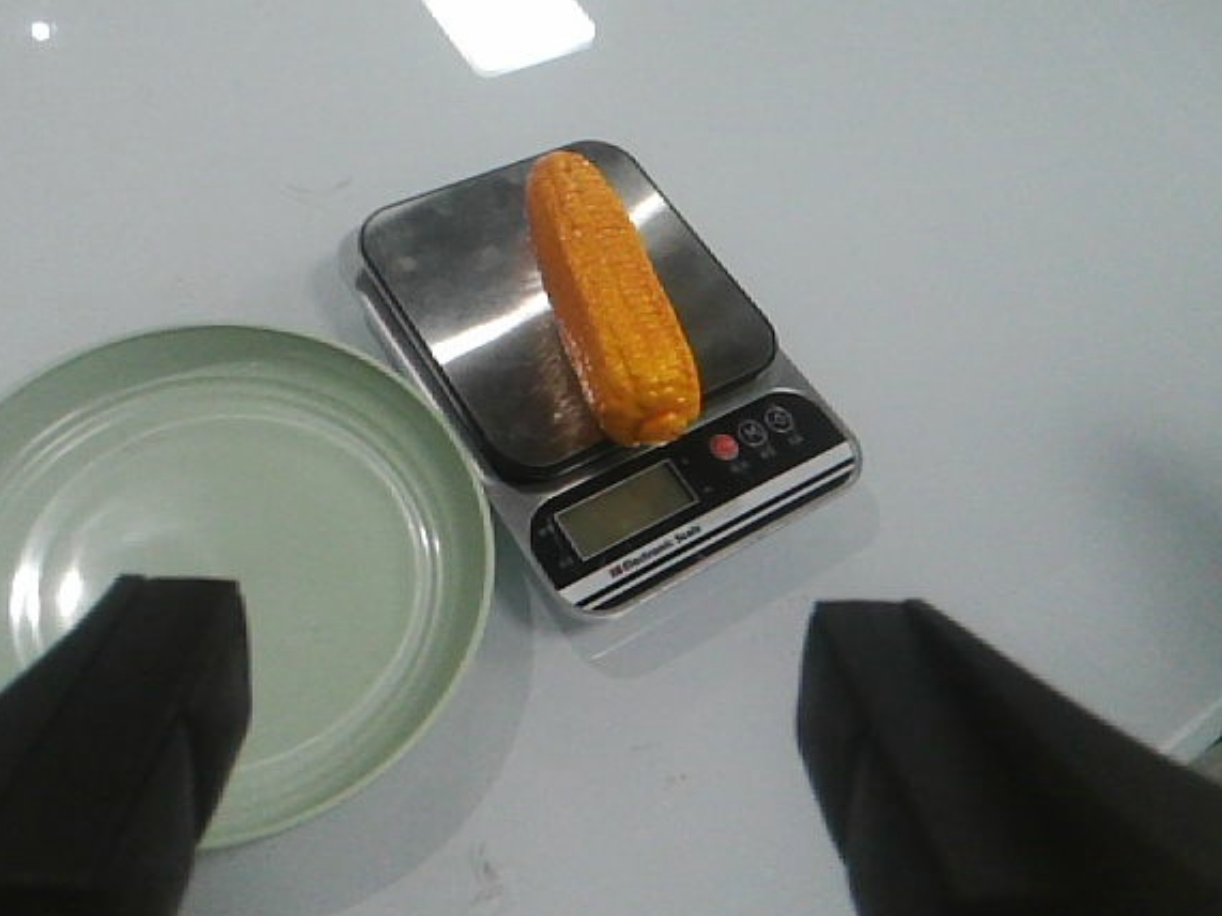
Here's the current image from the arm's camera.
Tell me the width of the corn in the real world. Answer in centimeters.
4.0 cm
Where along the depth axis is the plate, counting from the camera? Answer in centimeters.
40.7 cm
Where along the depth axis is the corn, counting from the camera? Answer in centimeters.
37.3 cm
